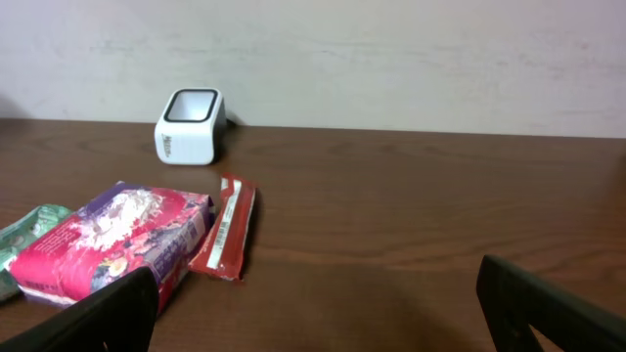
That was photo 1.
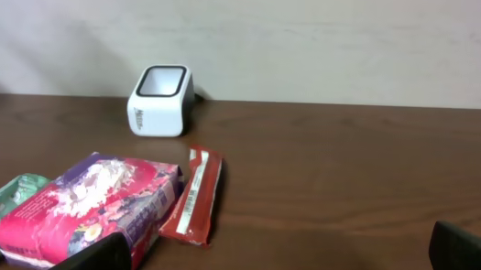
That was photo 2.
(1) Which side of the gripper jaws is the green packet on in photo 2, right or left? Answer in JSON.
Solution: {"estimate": "left"}
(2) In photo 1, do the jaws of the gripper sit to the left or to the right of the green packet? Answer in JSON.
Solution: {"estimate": "right"}
